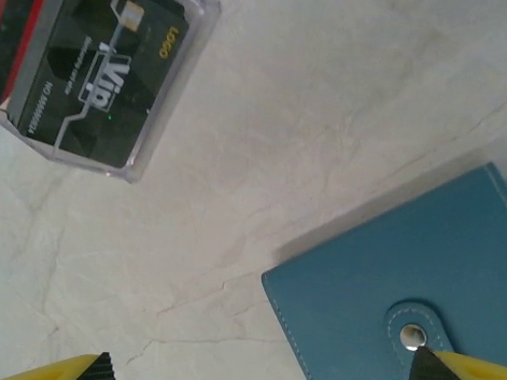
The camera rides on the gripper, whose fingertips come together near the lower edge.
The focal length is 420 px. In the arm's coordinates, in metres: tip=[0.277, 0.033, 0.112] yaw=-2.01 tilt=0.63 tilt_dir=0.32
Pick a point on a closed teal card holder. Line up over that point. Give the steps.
Closed teal card holder: pixel (433, 300)
Going straight down, the gripper lands at: (358, 297)
Offset right in the picture ≈ 0.028 m
Offset up in the picture ≈ 0.001 m
Picture right, in the arm's axes = (cos(yaw), sin(yaw)) = (cos(-2.01), sin(-2.01)) = (-0.425, -0.905)
Picture up, in the arm's axes = (-sin(yaw), cos(yaw)) = (0.905, -0.425)
Move = offset right × picture right + offset up × picture up = 0.028 × (-0.425, -0.905) + 0.001 × (0.905, -0.425) = (-0.011, -0.026) m
New position = tip + move = (0.277, 0.033) + (-0.011, -0.026) = (0.266, 0.007) m
Length of the move = √((-0.011)² + (-0.026)²) = 0.028 m
Already lined up (within 0.02 m)? 0.028 ≥ 0.02, so no
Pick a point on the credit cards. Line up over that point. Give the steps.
Credit cards: pixel (88, 53)
Going straight down, the gripper lands at: (358, 297)
Offset right in the picture ≈ -0.119 m
Offset up in the picture ≈ 0.111 m
Picture right, in the arm's axes = (cos(yaw), sin(yaw)) = (cos(-2.01), sin(-2.01)) = (-0.425, -0.905)
Picture up, in the arm's axes = (-sin(yaw), cos(yaw)) = (0.905, -0.425)
Move = offset right × picture right + offset up × picture up = -0.119 × (-0.425, -0.905) + 0.111 × (0.905, -0.425) = (0.151, 0.061) m
New position = tip + move = (0.277, 0.033) + (0.151, 0.061) = (0.428, 0.094) m
Length of the move = √(0.151² + 0.061²) = 0.163 m
Already lined up (within 0.02 m)? 0.163 ≥ 0.02, so no
